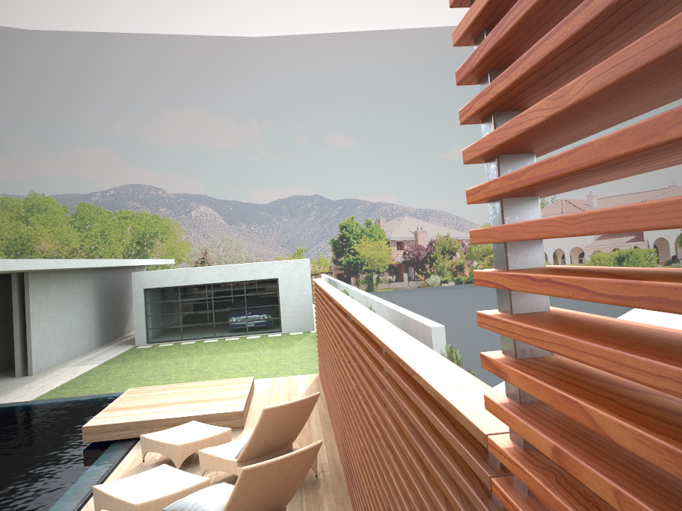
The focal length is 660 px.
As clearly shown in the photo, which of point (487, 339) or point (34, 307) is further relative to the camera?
point (487, 339)

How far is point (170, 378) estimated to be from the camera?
17.0 meters

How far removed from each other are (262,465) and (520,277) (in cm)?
369

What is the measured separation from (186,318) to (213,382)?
50.4ft

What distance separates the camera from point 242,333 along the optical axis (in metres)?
26.0

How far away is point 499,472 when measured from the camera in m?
1.42

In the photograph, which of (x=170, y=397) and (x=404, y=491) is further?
(x=170, y=397)

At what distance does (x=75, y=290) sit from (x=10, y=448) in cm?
1574

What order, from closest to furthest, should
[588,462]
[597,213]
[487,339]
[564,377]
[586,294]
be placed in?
[597,213] < [586,294] < [588,462] < [564,377] < [487,339]

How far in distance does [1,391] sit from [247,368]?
6.10 meters

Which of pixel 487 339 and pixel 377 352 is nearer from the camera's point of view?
pixel 377 352

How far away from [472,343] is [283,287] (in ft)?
25.2

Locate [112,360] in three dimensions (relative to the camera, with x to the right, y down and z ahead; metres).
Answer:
(-7.33, 3.35, 21.69)

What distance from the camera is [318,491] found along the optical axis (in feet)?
20.4

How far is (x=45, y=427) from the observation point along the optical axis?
978cm

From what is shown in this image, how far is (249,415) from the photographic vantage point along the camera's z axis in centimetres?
949

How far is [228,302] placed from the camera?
1022 inches

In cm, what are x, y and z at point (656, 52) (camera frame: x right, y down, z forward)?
(32, -20, 64)

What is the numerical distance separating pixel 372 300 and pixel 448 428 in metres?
13.2

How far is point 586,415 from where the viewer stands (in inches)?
35.3

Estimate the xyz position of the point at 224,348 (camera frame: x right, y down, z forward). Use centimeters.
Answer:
(-388, 309, 2247)

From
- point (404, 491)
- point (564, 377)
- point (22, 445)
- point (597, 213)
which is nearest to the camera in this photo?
point (597, 213)

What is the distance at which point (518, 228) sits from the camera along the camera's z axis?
109 cm
